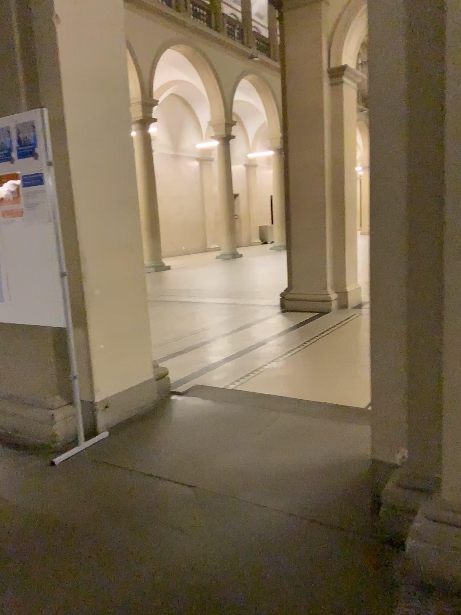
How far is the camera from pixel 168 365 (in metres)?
4.43

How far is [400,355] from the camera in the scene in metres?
2.08

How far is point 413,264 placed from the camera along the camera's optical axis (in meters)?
1.94

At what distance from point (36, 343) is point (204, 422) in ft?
3.91

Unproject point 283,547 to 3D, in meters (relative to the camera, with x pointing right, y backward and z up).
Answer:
(0.21, -2.00, -0.97)

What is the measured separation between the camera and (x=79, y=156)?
9.88ft

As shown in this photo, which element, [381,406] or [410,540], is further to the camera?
[381,406]

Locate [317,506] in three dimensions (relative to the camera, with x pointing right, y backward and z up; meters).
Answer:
(0.39, -2.27, -0.92)

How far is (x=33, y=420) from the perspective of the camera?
127 inches

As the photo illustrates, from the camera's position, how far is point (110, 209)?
3209 mm

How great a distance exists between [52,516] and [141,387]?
50.9 inches

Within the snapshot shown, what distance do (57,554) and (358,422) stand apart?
189 centimetres

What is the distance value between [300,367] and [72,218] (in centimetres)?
228

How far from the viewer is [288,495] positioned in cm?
238

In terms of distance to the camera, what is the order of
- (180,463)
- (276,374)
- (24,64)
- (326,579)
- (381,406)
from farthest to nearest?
(276,374)
(24,64)
(180,463)
(381,406)
(326,579)

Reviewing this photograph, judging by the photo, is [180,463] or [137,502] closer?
[137,502]

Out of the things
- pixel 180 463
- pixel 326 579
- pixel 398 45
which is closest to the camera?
pixel 326 579

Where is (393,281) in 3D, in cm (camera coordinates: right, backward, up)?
(67, -207, 8)

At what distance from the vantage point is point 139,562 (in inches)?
77.2

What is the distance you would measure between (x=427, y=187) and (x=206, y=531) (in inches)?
63.8

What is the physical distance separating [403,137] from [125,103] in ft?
6.43

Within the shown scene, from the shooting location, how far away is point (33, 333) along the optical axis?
3262 millimetres

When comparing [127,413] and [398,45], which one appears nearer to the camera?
[398,45]
